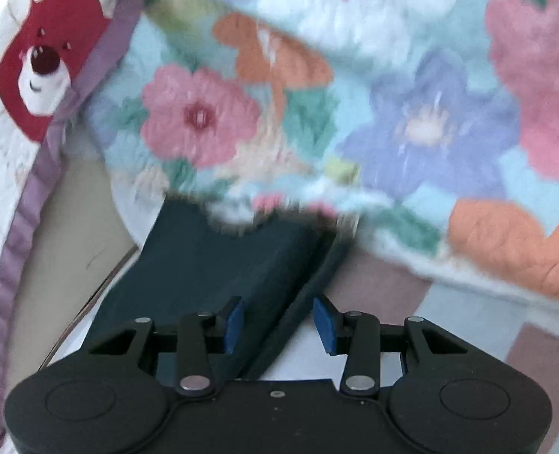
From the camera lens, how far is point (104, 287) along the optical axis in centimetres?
34.7

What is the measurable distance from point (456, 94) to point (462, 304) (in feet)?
0.441

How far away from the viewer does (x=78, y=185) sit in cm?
31.0

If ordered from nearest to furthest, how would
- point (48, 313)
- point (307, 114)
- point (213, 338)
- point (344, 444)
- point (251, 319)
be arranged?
point (344, 444), point (213, 338), point (251, 319), point (307, 114), point (48, 313)

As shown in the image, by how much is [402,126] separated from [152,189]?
0.294 metres

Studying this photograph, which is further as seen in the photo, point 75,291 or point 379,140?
point 75,291

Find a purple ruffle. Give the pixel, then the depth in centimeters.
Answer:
(101, 49), 23.4 centimeters

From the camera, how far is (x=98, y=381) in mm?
48

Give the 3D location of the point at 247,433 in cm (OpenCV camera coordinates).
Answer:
(-0.6, 3.8, 4.2)

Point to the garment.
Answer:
[213,264]

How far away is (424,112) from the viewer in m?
0.172

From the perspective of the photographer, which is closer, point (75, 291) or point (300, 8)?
point (300, 8)

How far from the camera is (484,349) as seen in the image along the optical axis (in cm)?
9.5

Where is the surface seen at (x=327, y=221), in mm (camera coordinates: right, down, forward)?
(31, -4, 183)

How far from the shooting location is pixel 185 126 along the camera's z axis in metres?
0.316

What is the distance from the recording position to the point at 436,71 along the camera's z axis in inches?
6.04

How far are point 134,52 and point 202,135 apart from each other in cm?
14.2

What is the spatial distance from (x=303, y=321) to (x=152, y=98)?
296mm

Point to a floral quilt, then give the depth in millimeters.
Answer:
(393, 103), 194 millimeters

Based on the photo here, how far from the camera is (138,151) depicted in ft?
1.015
